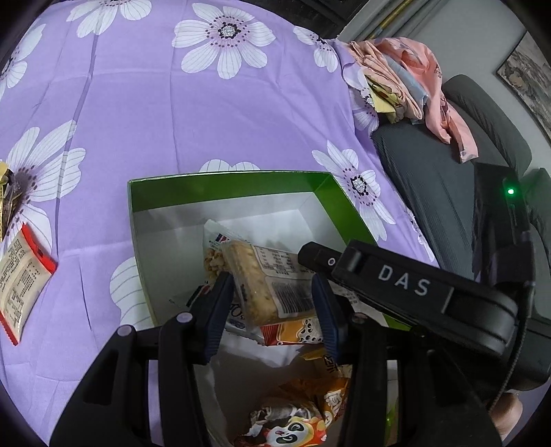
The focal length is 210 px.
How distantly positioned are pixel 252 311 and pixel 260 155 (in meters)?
0.25

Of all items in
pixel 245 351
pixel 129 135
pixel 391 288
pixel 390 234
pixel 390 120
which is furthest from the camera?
pixel 390 120

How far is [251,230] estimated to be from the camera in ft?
0.73

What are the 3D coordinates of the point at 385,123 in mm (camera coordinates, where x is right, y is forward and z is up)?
(421, 669, 391)

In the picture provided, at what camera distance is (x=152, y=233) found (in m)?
0.17

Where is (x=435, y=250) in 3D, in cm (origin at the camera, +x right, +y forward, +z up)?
(51.4, 53.8, -8.3)

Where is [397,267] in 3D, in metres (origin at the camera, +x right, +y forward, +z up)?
(0.044, 0.067, -0.016)

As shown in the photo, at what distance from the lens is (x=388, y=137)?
2.105 feet

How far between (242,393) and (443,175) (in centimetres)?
76.6

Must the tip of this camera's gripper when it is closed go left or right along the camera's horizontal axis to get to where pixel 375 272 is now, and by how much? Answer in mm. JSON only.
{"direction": "right", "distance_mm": 38}

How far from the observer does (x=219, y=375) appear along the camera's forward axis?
0.13 meters

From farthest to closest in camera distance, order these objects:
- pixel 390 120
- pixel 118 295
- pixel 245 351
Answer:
pixel 390 120, pixel 245 351, pixel 118 295

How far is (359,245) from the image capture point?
8.2 cm

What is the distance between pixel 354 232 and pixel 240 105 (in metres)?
0.31

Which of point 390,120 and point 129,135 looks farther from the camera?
point 390,120

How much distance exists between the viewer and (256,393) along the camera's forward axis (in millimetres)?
133

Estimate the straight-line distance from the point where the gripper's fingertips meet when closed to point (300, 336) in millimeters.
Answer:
74

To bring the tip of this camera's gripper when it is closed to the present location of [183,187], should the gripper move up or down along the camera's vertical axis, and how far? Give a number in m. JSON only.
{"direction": "up", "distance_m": 0.062}

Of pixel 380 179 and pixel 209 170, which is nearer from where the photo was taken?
pixel 209 170

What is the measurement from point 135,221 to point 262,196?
0.12 meters

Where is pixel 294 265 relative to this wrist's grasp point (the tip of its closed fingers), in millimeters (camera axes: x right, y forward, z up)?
(12, 2, 9)

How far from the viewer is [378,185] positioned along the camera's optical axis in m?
0.47

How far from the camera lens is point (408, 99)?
480mm

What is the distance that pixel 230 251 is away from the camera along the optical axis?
0.381ft

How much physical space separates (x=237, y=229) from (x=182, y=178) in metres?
0.09

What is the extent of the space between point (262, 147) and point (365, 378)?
32.1 centimetres

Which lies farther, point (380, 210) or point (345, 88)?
point (345, 88)
